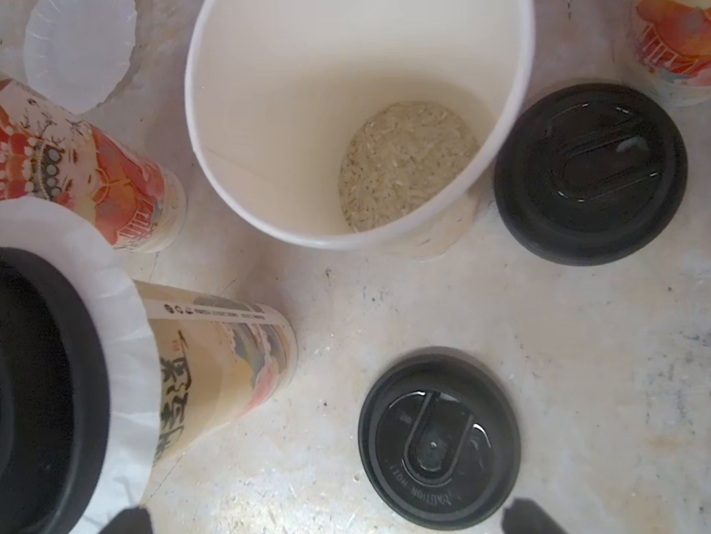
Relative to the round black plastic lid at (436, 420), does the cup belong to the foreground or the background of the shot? the foreground
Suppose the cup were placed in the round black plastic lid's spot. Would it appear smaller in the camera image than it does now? yes
